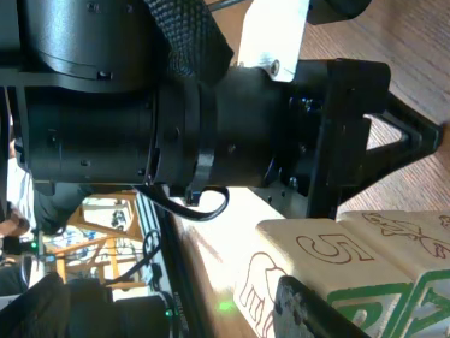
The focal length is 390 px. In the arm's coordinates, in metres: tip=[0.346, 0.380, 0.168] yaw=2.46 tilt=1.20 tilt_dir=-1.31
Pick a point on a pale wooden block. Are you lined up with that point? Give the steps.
Pale wooden block: at (446, 272)
Going straight down, the gripper lands at: (256, 286)
Offset right in the image ~ 0.027 m
Offset up in the image ~ 0.005 m
Image right, in the arm's axes = (cos(yaw), sin(yaw)) = (cos(2.46), sin(2.46)) = (-0.777, 0.630)
Image up, in the arm's axes = (-sin(yaw), cos(yaw)) = (-0.630, -0.777)
Move = offset right * image right + offset up * image up = 0.027 * (-0.777, 0.630) + 0.005 * (-0.630, -0.777) = (-0.024, 0.013) m
Target = tip + move = (0.346, 0.380) + (-0.024, 0.013) = (0.322, 0.393) m
Distance to move = sqrt((-0.024)**2 + 0.013**2) = 0.027 m
Lined up (within 0.02 m)? 0.027 >= 0.02, so no
